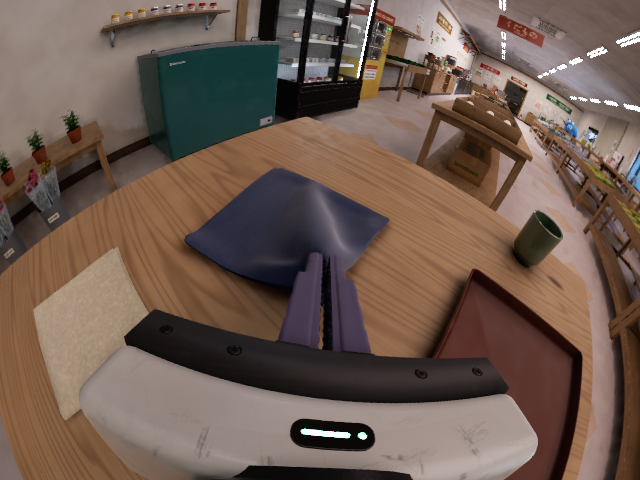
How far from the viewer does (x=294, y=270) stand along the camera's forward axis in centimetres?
21.9

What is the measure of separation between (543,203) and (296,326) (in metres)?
3.68

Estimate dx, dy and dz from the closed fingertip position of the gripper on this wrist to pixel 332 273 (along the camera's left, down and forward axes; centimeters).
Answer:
(-0.5, -0.1, -4.0)

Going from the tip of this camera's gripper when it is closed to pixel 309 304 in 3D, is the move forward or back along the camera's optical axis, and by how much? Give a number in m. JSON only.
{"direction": "back", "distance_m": 0.087}

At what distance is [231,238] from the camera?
0.27 metres

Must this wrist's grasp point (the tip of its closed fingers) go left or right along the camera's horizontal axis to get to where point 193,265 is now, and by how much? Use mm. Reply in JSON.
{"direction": "left", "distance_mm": 140}

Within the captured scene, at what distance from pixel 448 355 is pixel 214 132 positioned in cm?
210.8

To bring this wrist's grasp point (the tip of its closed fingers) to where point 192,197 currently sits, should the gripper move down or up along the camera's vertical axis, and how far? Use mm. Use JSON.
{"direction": "up", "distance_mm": 84}

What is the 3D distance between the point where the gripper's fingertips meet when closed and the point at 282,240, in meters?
0.07

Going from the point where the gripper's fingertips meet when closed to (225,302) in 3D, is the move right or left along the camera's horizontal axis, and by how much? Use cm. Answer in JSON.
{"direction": "left", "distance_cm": 9.4}

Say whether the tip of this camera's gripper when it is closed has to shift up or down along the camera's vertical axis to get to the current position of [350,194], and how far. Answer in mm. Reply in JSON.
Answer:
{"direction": "up", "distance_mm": 92}

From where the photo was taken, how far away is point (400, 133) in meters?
2.71

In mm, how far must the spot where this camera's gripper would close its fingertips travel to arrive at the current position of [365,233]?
109

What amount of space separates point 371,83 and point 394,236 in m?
4.34

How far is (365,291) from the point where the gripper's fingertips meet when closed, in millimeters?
70

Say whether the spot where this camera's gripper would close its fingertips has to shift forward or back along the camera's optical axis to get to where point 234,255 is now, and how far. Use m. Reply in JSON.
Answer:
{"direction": "forward", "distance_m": 0.047}

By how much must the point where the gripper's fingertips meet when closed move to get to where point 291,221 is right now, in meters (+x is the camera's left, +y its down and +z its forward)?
(0.035, -0.044, 0.071)

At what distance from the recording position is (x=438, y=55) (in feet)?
19.92

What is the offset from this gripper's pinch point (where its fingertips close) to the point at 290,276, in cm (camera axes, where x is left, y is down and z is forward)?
(3.0, 0.9, 1.2)

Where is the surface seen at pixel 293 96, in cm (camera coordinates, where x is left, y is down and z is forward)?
(26.7, -144.8, 221.3)
